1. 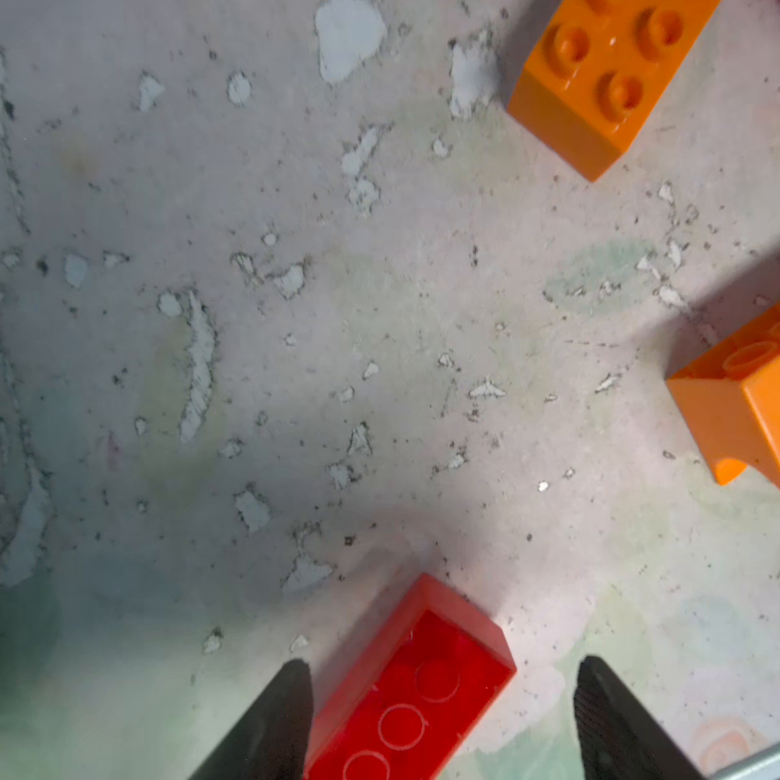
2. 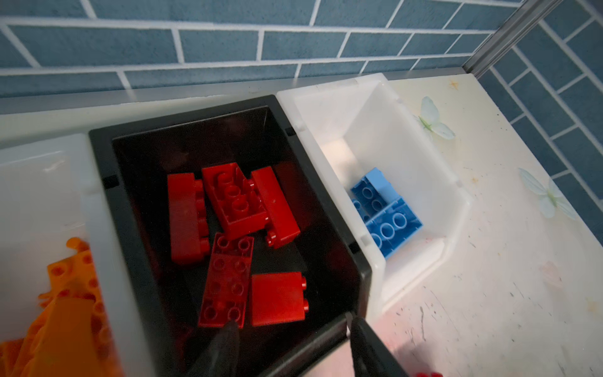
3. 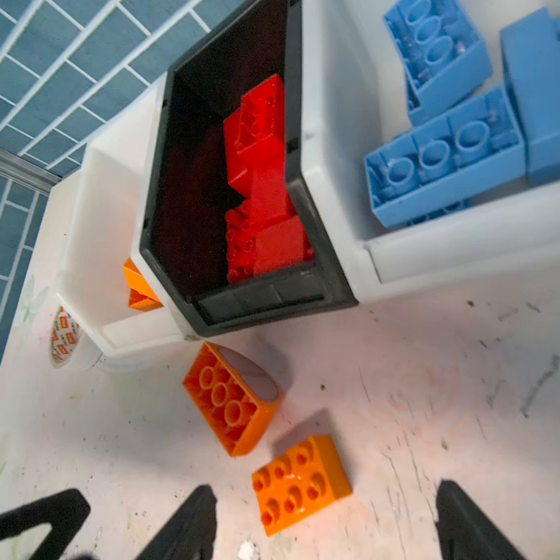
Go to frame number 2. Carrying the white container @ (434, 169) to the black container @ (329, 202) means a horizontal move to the left in the frame.
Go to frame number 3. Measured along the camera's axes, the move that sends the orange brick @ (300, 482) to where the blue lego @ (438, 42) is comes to 6.7 cm to the right, 20.5 cm up and 1.8 cm back.
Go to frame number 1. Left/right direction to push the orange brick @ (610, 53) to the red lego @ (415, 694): left.
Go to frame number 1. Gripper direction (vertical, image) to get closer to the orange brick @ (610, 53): up.
